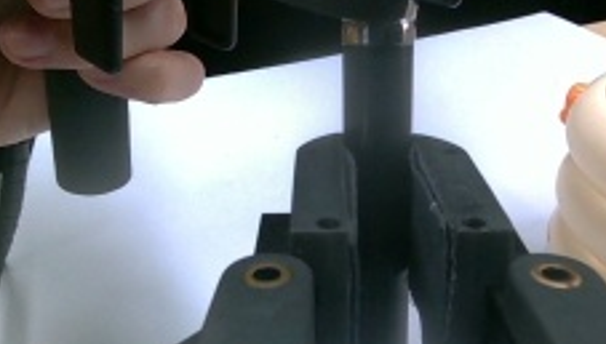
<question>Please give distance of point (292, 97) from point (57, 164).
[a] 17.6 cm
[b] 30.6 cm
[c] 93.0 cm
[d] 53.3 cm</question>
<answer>[b]</answer>
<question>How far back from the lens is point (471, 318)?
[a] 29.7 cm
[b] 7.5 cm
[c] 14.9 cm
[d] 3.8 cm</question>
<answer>[b]</answer>
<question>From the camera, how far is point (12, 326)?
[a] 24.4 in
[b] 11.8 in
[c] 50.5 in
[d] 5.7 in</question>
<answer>[b]</answer>
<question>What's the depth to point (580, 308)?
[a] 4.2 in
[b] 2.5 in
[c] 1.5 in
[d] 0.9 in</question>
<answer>[b]</answer>
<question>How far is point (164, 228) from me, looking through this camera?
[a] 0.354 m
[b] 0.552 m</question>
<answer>[a]</answer>
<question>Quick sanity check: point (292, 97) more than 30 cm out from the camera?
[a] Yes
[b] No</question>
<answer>[a]</answer>
